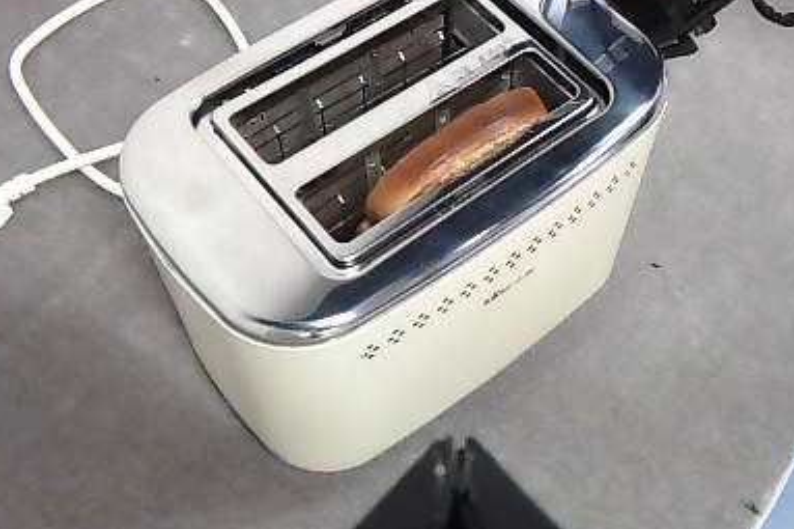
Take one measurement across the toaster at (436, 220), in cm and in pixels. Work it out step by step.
Real span ≈ 21.2 cm
Endpoints: (310, 14), (519, 354)
Span in the image = √((519 - 310)² + (354 - 14)²) = 399 px
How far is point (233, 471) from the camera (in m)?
0.53
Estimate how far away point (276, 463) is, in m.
0.53
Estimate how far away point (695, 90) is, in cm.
68.1
